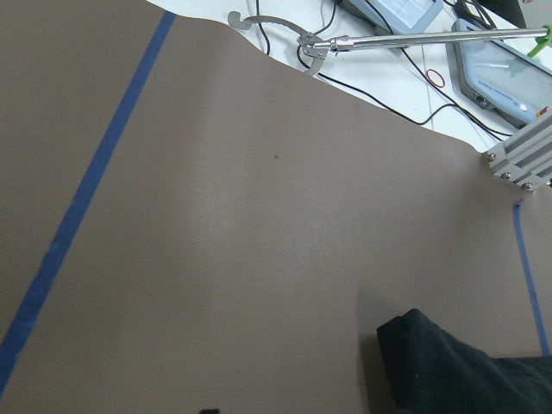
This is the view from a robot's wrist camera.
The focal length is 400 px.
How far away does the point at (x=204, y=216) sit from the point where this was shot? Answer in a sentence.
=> From the viewpoint of this photo, the point at (x=204, y=216) is 280 mm away.
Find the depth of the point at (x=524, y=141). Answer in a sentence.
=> In this image, the depth of the point at (x=524, y=141) is roughly 413 mm.
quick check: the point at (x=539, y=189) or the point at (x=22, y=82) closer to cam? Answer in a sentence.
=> Of the point at (x=539, y=189) and the point at (x=22, y=82), nearest the camera position is the point at (x=22, y=82).
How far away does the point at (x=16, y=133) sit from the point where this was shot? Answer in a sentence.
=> The estimated depth of the point at (x=16, y=133) from the camera is 252 mm.
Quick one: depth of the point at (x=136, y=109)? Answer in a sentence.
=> In this image, the depth of the point at (x=136, y=109) is roughly 298 mm.
